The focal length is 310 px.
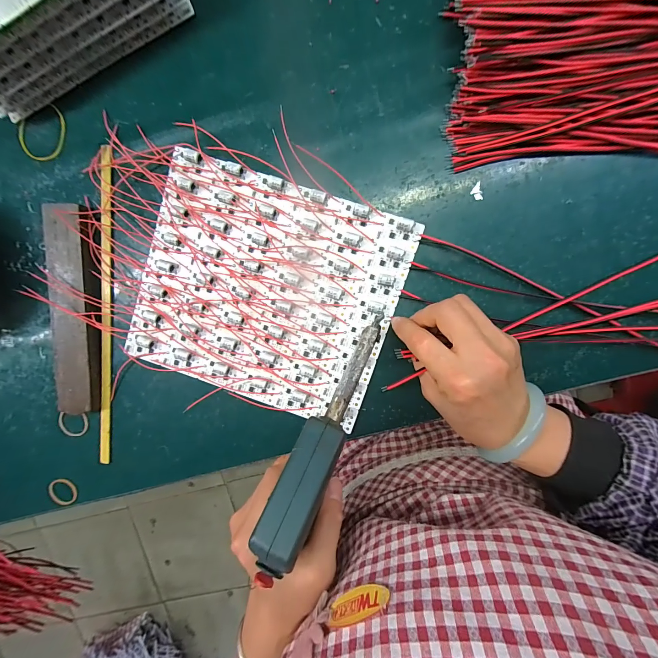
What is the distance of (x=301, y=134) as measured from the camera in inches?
10.95

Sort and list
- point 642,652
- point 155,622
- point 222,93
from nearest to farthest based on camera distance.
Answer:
1. point 642,652
2. point 222,93
3. point 155,622

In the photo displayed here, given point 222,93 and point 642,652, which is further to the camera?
point 222,93

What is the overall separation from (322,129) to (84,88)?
23.4cm

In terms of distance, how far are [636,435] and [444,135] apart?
0.28m

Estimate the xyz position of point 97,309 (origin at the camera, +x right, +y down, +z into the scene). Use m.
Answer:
(-0.231, -0.019, 0.308)

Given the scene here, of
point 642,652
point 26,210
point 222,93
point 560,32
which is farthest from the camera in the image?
point 26,210

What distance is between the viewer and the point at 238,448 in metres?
0.31

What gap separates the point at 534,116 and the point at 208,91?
0.921ft

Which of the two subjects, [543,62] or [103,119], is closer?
[543,62]

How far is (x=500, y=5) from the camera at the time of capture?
233 mm

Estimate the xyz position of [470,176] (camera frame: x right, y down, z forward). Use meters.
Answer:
(0.123, -0.133, 0.269)

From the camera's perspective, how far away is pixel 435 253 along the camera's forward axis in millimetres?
276

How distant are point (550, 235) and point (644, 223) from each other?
7.4 centimetres

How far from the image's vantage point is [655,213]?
0.840ft

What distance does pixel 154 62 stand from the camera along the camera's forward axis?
0.29 meters

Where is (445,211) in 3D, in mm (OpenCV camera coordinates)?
(103, -104, 273)

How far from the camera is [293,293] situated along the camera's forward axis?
0.29m

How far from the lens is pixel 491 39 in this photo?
23.1cm

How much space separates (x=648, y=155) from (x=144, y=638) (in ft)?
6.19

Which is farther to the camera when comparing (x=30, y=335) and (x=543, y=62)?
(x=30, y=335)

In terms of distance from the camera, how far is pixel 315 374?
0.29 m

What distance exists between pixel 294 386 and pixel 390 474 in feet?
0.45
